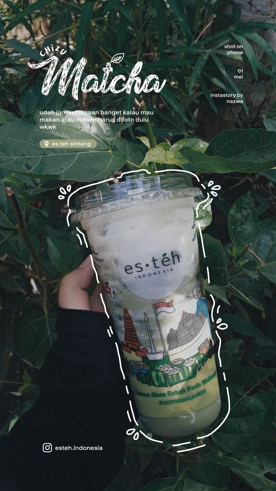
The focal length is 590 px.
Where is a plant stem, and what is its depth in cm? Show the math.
Location: (26, 238)
Edge pixels: (8, 186), (43, 293)
Size in pixels = sqrt((43 - 8)^2 + (293 - 186)^2) = 113 px
Actual size: about 9.6 cm
Distance = focal length * actual size / size in pixels = 590 * 9.6 / 113 = 50.1 cm
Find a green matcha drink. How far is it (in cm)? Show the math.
Location: (156, 297)
Edge pixels: (129, 175), (186, 433)
Size in pixels = sqrt((186 - 129)^2 + (433 - 175)^2) = 264 px
Actual size: about 19.4 cm
Distance = focal length * actual size / size in pixels = 590 * 19.4 / 264 = 43.4 cm
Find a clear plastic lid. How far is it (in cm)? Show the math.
Location: (134, 193)
Edge pixels: (76, 206), (191, 182)
Size in pixels = sqrt((191 - 76)^2 + (206 - 182)^2) = 117 px
Actual size: about 8.6 cm
Distance = focal length * actual size / size in pixels = 590 * 8.6 / 117 = 43.4 cm
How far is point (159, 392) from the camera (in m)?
0.444
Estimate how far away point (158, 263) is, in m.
0.419
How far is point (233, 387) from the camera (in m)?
0.526
